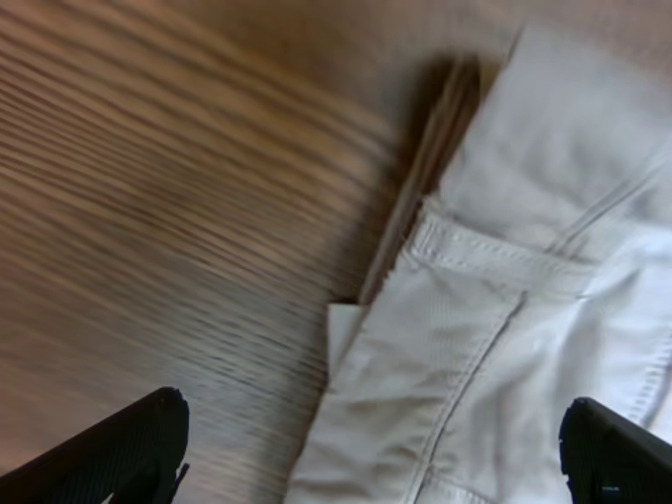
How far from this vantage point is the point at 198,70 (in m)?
0.143

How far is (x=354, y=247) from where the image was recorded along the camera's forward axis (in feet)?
0.509

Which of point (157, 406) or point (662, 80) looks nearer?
point (157, 406)

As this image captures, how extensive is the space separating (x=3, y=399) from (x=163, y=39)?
14.0 centimetres

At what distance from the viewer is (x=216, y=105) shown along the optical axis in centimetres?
14.6

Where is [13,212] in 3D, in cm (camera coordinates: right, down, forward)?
(-10.4, -1.3, 15.7)

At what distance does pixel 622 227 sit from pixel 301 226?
11.1cm

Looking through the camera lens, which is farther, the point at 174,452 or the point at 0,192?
the point at 0,192

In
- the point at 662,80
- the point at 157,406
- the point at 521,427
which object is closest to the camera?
the point at 157,406

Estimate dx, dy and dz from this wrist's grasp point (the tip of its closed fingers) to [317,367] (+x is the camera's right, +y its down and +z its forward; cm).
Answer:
(-1.5, 0.8, 7.2)

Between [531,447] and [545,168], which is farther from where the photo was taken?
[531,447]

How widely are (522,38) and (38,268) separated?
0.575ft

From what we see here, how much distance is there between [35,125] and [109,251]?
44 mm

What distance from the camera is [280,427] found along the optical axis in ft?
0.570

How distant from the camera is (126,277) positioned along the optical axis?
6.34 inches

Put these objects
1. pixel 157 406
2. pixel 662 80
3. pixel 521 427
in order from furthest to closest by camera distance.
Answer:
pixel 521 427, pixel 662 80, pixel 157 406

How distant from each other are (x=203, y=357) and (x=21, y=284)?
0.065m

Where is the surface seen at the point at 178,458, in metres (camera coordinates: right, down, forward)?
(-0.032, 0.042, 0.095)

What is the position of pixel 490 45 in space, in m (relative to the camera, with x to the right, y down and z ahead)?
(0.048, -0.064, 0.137)

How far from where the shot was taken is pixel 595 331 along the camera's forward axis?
16.0cm

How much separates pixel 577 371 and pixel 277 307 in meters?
0.114

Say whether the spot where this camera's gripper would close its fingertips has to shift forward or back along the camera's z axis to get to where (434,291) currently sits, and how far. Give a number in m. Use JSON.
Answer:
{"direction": "forward", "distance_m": 0.063}

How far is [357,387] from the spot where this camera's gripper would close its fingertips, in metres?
0.075

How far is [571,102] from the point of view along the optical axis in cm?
14.0

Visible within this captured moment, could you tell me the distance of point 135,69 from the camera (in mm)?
144

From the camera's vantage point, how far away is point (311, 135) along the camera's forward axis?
5.78 inches

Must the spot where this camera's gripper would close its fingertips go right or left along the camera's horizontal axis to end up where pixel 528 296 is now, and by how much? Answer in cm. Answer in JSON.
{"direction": "right", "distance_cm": 6.1}
